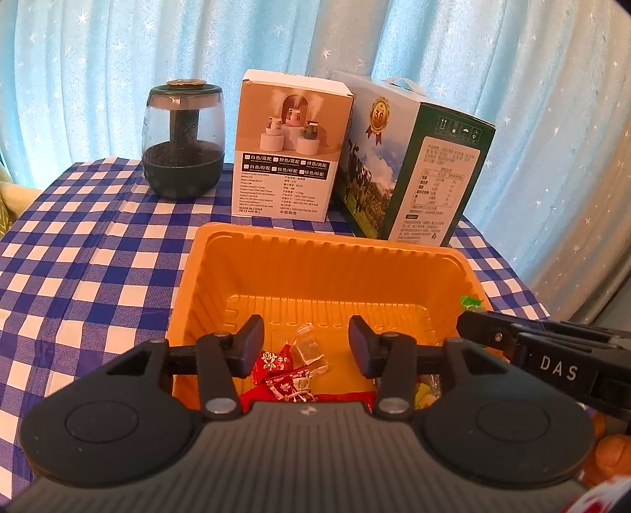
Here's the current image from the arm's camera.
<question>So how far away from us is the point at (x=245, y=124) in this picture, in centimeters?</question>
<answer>32.1 cm.</answer>
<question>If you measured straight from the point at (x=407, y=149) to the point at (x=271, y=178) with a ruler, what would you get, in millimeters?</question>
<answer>174 mm.</answer>
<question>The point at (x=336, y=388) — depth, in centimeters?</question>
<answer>22.4 cm.</answer>
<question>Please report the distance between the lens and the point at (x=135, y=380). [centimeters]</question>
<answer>6.2 cm.</answer>
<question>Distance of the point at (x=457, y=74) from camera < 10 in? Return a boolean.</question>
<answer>False</answer>
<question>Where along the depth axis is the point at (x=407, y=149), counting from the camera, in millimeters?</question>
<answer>280 mm.</answer>
